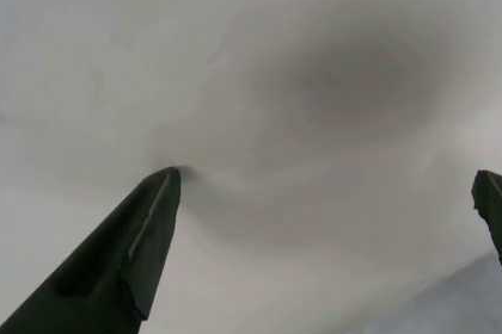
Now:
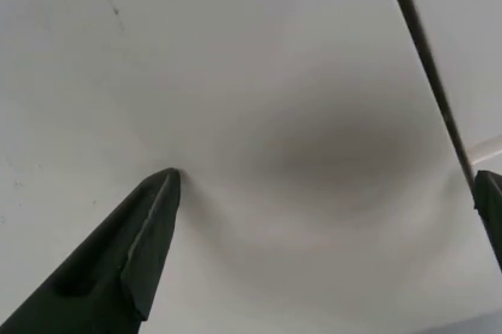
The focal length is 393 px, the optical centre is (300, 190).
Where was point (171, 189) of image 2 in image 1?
on the gripper
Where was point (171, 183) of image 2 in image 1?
on the gripper
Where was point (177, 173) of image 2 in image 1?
on the gripper
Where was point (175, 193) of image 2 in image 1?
on the gripper
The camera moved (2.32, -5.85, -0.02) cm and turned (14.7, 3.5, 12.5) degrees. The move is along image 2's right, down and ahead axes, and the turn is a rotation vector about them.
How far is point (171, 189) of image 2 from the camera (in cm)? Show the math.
In image 1: it moves with the camera, so can't triangulate
Depth ~ 13.9 cm
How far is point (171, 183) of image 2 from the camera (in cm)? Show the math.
In image 1: it moves with the camera, so can't triangulate
Depth ~ 14.1 cm
